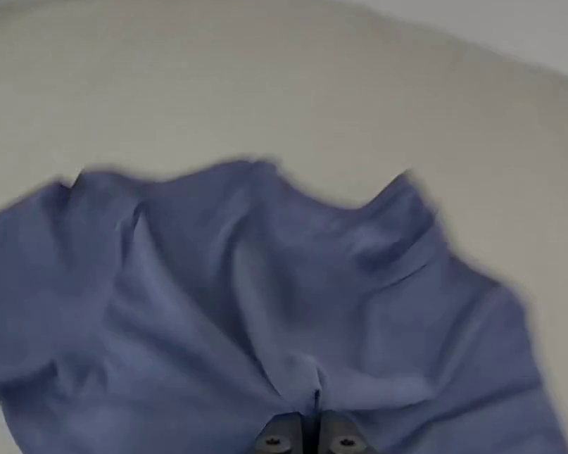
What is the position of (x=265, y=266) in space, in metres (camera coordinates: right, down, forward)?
(-0.012, 0.025, 0.256)

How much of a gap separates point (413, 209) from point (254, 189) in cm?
12.5

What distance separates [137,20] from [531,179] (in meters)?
0.61

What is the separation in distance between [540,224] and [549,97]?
0.49m

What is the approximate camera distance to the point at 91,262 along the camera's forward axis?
238mm

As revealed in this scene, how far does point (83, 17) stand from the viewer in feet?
1.82

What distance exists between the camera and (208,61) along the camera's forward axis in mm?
480

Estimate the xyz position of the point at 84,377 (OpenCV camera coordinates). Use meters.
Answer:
(-0.111, 0.081, 0.193)

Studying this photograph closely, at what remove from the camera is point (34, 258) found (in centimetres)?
23.6

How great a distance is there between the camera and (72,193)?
0.927ft

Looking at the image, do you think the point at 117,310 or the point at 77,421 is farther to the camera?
the point at 117,310

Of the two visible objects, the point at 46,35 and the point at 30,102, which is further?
the point at 46,35

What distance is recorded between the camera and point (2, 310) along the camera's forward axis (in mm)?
209

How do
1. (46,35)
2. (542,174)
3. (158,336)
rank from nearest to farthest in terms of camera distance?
1. (158,336)
2. (542,174)
3. (46,35)

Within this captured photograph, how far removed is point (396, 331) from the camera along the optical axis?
23.4 centimetres

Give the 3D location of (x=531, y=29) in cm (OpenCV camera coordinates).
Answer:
(64.7, -54.0, 84.7)

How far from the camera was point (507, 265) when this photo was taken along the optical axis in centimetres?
31.9

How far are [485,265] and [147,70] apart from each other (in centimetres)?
42.7

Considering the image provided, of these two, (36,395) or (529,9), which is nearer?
(36,395)

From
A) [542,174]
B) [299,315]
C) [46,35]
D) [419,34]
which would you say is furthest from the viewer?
[419,34]

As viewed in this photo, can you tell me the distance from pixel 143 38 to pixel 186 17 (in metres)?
0.11

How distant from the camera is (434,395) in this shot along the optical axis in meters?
0.21

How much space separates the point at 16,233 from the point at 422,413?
294mm
